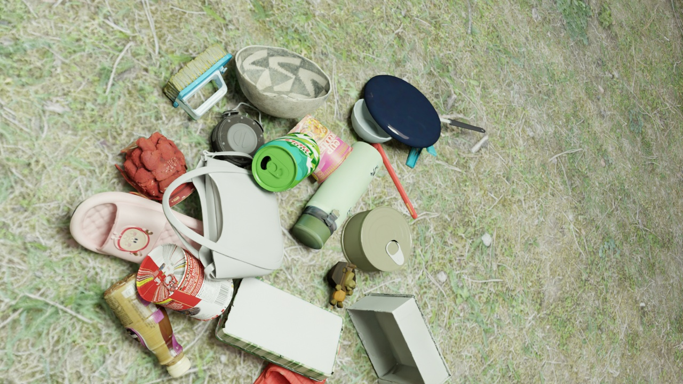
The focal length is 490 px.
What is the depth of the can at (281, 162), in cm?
82.1
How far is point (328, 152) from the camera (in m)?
0.88
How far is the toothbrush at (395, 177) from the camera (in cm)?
106.6
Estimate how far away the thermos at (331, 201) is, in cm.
93.7
